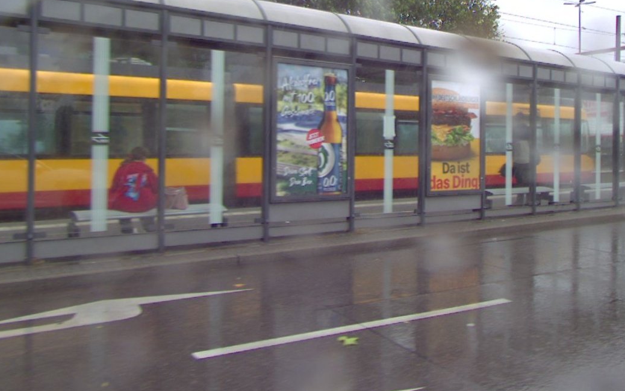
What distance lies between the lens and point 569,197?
452 inches

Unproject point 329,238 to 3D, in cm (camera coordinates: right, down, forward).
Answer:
(22, 54, 793)

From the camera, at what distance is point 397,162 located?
57.5 feet

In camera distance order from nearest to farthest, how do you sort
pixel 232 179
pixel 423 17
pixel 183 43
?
pixel 183 43 → pixel 232 179 → pixel 423 17

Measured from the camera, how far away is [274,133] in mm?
7893

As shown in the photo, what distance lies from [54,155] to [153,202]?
21.1 ft

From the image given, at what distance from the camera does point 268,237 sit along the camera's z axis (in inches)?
314

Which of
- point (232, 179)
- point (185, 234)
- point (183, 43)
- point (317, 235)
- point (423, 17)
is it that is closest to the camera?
point (185, 234)

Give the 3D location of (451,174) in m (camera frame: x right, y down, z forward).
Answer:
(2.29, -0.33, 9.67)

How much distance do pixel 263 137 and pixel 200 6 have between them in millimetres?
1752

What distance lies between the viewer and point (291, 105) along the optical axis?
7966mm

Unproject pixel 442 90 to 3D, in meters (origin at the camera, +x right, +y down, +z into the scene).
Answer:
(2.10, -1.63, 9.38)

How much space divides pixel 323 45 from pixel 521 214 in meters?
4.58

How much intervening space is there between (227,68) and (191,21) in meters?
7.92

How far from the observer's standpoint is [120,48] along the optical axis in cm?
845

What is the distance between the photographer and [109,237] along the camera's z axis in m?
6.88

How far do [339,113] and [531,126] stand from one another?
430 centimetres

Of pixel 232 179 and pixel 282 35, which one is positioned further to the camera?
pixel 232 179

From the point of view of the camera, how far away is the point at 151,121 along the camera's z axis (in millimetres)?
7028

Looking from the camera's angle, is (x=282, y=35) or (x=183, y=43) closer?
(x=282, y=35)

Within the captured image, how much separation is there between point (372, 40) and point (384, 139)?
1432 mm

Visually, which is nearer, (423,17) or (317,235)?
(317,235)

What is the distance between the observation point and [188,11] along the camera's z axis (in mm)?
7129
